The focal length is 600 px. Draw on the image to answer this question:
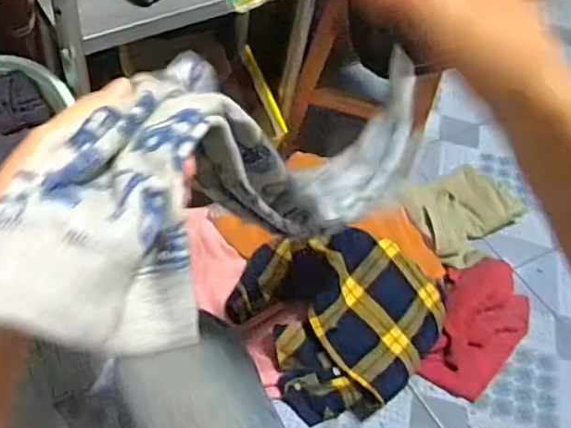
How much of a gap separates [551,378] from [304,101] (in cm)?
59.5

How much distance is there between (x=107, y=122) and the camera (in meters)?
0.28

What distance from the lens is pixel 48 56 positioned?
30.38 inches

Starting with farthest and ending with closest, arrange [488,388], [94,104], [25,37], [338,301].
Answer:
1. [488,388]
2. [338,301]
3. [25,37]
4. [94,104]

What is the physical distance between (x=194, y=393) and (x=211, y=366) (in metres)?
0.03

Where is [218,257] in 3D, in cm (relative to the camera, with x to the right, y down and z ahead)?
(-11.1, 6.9, 94.5)

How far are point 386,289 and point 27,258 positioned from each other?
74.3cm

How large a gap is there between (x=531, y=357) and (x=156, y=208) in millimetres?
925

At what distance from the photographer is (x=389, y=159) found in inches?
23.77

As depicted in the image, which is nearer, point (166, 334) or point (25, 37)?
point (166, 334)

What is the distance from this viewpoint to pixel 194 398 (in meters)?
0.48

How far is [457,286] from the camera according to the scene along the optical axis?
1.04m

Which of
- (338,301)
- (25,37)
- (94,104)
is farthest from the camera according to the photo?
(338,301)

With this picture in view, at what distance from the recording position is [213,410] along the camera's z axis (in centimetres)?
47.7

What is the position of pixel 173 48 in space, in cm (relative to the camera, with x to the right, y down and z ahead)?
(-19.5, -28.4, 100.3)

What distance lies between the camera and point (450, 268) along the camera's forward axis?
43.29 inches

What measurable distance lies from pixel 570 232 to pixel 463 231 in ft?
2.58

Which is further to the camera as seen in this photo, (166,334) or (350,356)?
(350,356)

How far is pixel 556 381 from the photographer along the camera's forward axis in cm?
103.4

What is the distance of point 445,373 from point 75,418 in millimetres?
633

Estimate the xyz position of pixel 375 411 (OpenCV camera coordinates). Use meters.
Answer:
(0.126, 0.295, 0.942)

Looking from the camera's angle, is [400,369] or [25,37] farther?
[400,369]

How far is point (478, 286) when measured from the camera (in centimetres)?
103.2
